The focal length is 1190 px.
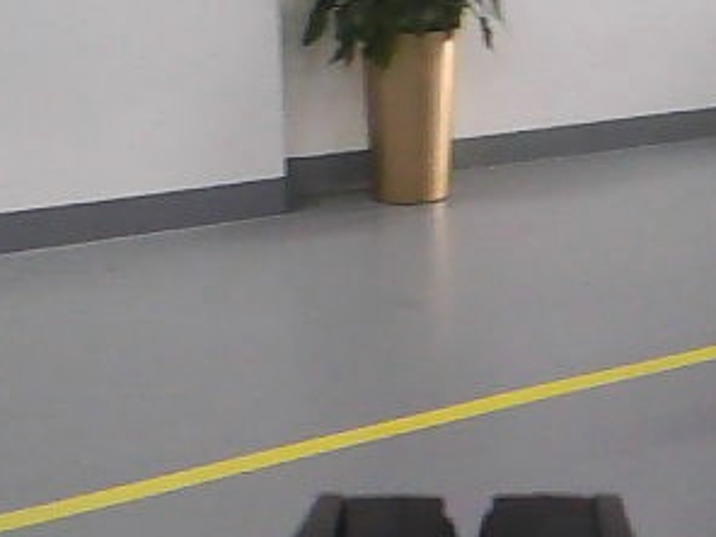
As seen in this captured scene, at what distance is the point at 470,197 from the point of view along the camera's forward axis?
3654mm

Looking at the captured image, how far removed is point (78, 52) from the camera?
10.658 feet

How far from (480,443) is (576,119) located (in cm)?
220.9

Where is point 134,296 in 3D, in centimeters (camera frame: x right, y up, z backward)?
(-52.6, -6.5, -290.1)

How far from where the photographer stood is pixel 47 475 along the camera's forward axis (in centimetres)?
207.0

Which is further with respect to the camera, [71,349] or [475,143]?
[475,143]

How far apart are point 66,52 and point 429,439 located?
1666 millimetres

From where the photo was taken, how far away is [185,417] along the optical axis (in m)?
2.262

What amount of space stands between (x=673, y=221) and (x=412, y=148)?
2.680ft

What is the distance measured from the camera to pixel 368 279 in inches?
116.75

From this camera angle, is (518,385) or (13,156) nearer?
(518,385)

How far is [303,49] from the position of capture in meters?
3.580

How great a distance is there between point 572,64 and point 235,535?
8.502 feet

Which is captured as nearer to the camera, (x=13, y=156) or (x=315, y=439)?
(x=315, y=439)

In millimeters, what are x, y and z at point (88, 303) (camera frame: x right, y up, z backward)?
(-626, -81, -2873)

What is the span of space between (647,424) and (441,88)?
167.8cm

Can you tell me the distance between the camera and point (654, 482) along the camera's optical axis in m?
1.960

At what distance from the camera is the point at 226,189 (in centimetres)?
349.6

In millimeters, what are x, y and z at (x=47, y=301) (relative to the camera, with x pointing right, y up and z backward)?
(-722, -75, -2882)

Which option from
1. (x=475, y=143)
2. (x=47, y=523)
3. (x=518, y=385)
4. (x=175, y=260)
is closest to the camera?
(x=47, y=523)

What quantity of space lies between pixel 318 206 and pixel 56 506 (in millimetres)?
1747

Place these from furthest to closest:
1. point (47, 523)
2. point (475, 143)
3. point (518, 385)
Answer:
point (475, 143), point (518, 385), point (47, 523)

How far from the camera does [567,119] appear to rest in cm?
407.4
